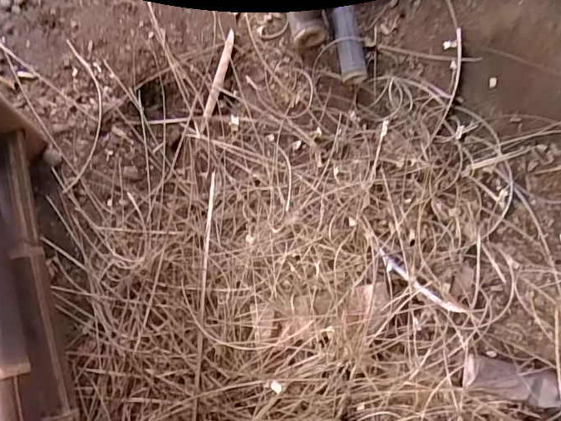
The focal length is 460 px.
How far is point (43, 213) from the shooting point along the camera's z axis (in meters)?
1.015

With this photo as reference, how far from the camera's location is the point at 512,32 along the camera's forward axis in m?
1.129

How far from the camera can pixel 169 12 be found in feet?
3.655

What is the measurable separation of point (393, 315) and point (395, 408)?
193 mm

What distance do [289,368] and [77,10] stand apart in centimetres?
96.6

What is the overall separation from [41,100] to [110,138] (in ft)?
0.609

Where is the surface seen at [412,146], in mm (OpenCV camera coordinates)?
(304, -146, 1073)

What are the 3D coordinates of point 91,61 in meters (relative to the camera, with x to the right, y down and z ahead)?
(-0.446, -0.351, 1.081)

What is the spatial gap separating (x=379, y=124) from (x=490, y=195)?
29.9cm

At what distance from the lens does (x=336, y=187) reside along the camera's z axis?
1040 millimetres

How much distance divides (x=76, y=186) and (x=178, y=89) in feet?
1.054

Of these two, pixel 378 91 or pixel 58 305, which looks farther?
pixel 378 91

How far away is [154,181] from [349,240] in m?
0.455

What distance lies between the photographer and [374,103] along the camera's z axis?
109.4 cm

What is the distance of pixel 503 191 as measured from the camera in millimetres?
1061

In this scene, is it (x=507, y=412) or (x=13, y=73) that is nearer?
(x=507, y=412)

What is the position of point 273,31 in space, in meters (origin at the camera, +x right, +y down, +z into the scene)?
(-0.018, -0.433, 1.120)

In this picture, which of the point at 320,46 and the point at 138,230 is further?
the point at 320,46

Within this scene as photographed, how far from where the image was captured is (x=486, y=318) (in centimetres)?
100.3

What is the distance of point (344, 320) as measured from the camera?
94.6cm

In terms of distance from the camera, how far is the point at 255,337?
0.946m
